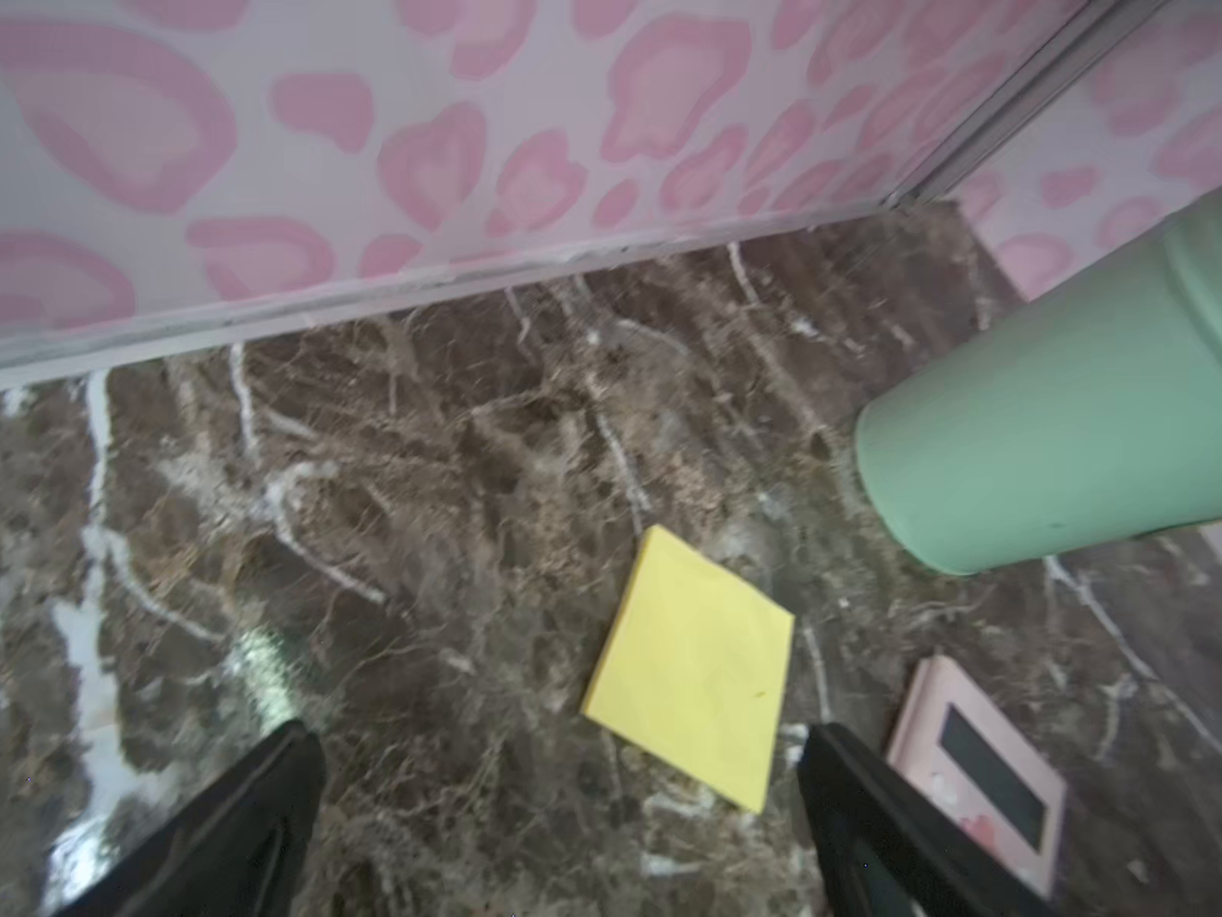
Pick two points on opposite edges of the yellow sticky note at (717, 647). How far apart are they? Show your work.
Physical size ≈ 7.7 cm
Endpoints: (655, 754), (753, 587)
Apparent size = sqrt((753 - 655)^2 + (754 - 587)^2) = 194 px
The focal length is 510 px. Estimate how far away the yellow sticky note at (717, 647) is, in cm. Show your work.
Depth = focal length * physical size / apparent size = 510 * 7.7 / 194 = 20.2 cm
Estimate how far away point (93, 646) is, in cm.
14.8
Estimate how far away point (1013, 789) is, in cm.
22.1
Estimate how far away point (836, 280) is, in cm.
35.0
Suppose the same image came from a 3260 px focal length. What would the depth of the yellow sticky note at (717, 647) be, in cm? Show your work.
Depth = focal length * physical size / apparent size = 3260 * 7.7 / 194 = 129.4 cm
